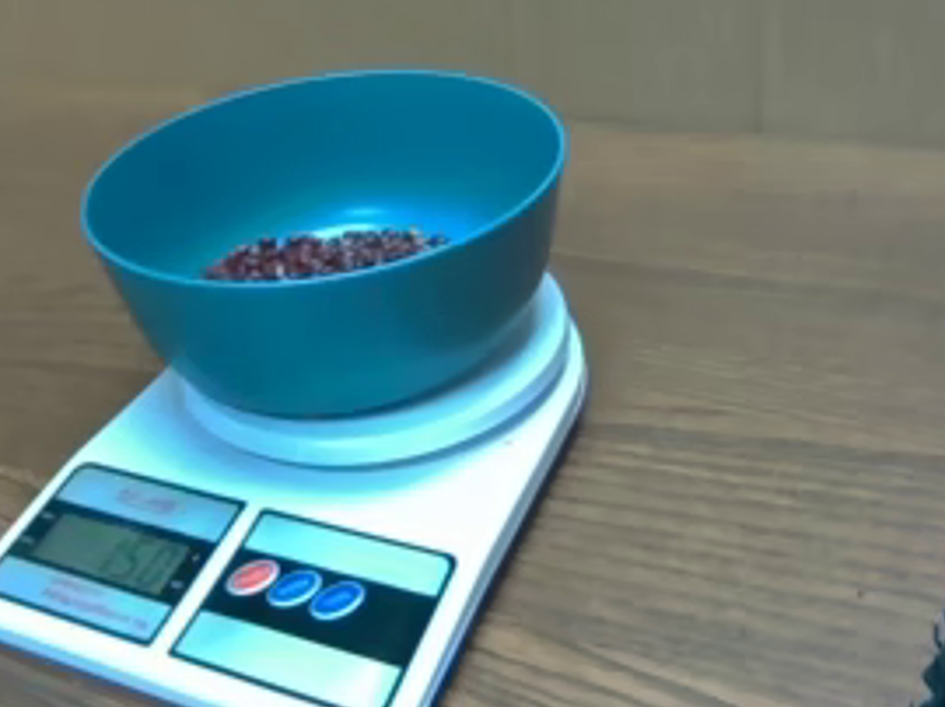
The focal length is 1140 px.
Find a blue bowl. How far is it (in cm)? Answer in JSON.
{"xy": [358, 148], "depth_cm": 47.1}
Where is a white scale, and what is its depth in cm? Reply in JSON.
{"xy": [250, 558], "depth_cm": 34.3}
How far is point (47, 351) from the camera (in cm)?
50.1
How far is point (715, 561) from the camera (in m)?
0.35
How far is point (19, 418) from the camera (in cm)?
45.8
